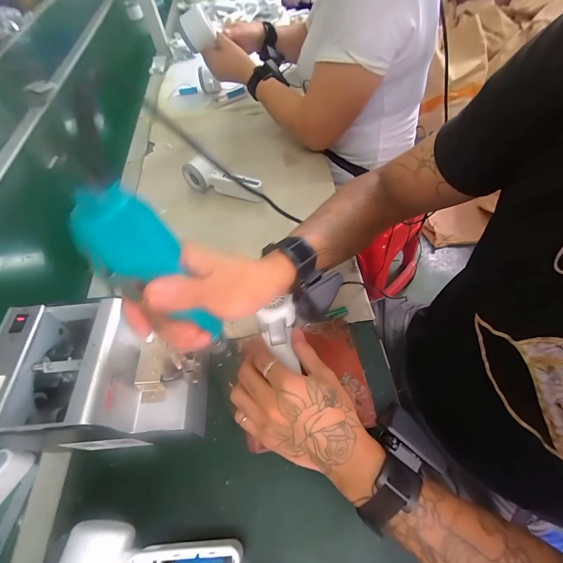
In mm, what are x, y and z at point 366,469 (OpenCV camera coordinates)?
(76, 169, 270)

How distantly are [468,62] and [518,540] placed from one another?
5.588 ft

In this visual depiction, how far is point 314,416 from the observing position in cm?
28.2

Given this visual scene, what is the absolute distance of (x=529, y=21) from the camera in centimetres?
137.0

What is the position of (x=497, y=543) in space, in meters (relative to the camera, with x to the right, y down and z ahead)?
(0.173, 0.210, 0.242)

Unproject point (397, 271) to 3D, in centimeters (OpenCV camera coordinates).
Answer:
(49.3, -4.4, 127.8)

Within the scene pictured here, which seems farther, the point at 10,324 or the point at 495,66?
the point at 495,66

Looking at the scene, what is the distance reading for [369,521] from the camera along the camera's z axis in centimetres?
26.7

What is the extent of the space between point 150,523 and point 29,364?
20.9cm

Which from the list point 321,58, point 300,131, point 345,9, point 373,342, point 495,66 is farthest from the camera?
point 495,66

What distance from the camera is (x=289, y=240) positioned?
1.048 ft

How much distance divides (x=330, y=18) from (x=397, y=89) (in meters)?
0.165

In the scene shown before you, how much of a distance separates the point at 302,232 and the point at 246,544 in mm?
332

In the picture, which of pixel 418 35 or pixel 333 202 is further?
pixel 418 35

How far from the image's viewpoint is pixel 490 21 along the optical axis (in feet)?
4.509

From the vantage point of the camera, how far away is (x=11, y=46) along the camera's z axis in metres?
1.185

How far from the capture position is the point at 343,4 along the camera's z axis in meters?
0.456

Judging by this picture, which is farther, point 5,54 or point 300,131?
point 5,54

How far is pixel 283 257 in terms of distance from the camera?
0.997 feet

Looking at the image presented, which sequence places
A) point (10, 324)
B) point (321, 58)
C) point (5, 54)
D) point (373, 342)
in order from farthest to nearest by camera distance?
point (5, 54)
point (321, 58)
point (373, 342)
point (10, 324)

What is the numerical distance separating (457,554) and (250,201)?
0.542m

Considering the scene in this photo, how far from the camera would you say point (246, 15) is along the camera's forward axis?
1.023 metres

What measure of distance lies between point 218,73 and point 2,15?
4.561 feet
